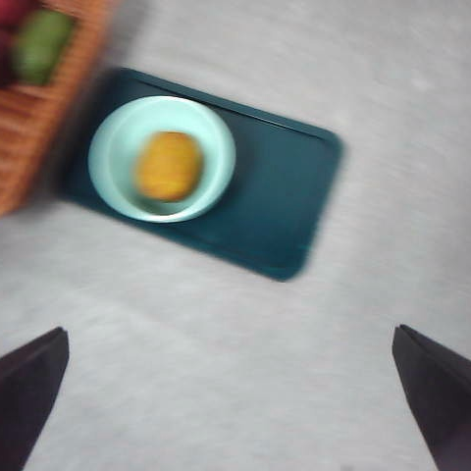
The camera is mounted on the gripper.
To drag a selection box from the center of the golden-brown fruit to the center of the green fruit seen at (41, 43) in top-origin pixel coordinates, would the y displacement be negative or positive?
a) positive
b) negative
b
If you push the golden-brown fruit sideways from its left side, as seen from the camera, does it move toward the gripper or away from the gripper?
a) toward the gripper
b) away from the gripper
a
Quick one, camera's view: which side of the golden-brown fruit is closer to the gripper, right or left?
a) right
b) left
a
